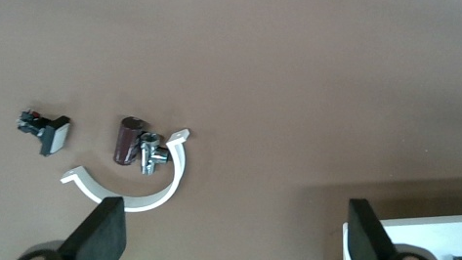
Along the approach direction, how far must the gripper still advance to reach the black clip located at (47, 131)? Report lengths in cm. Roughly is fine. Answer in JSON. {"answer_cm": 33}
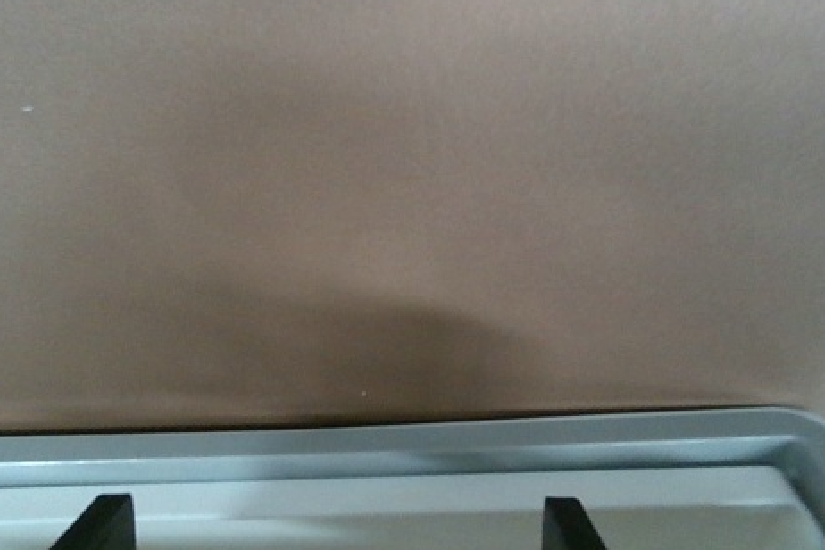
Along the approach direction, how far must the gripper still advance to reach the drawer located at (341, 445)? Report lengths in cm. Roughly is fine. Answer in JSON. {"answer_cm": 2}
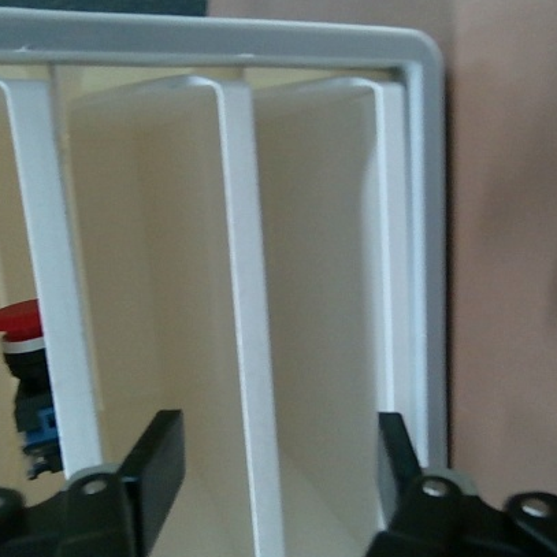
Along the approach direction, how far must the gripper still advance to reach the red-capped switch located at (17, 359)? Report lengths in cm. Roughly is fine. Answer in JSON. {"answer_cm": 7}
